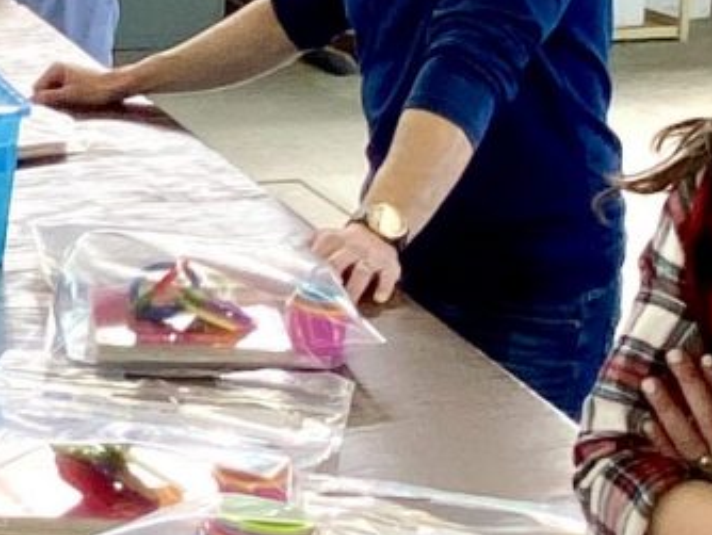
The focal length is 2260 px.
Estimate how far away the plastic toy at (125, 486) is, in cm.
167.3
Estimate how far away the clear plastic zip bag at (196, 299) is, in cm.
204.3
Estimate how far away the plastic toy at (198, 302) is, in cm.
203.3
